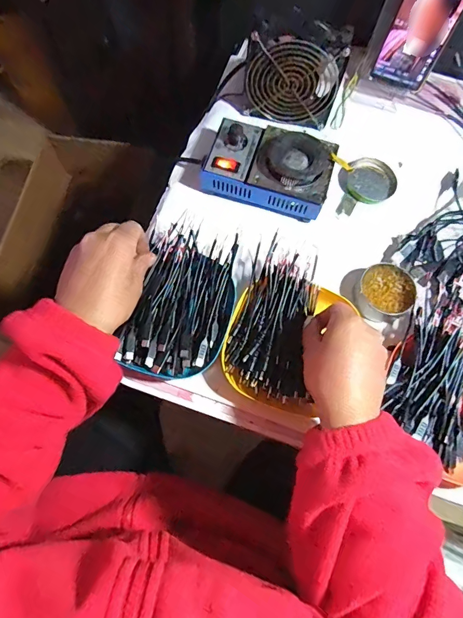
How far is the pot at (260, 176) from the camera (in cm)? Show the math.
Opposite edges: (209, 151), (329, 187)
Physical size ≈ 15.5 cm
Size in pixels = √((329 - 209)² + (187 - 151)²) = 125 px
Focal length ≈ 380 px
Distance from the camera = focal length · physical size / size in pixels = 380 · 15.5 / 125 = 47.1 cm
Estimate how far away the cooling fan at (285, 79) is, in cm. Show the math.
Opposite edges: (236, 65), (339, 88)
Physical size ≈ 13.5 cm
Size in pixels = √((339 - 236)² + (88 - 65)²) = 106 px
Distance from the camera = focal length · physical size / size in pixels = 380 · 13.5 / 106 = 48.4 cm
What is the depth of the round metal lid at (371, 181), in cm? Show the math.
Opposite edges: (346, 181), (397, 181)
Physical size ≈ 6.8 cm
Size in pixels = 397 - 346 = 51 px
Distance from the camera = focal length · physical size / size in pixels = 380 · 6.8 / 51 = 50.7 cm
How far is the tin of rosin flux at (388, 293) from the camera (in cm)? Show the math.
Opposite edges: (354, 293), (416, 293)
Physical size ≈ 7.1 cm
Size in pixels = 416 - 354 = 62 px
Distance from the camera = focal length · physical size / size in pixels = 380 · 7.1 / 62 = 43.5 cm
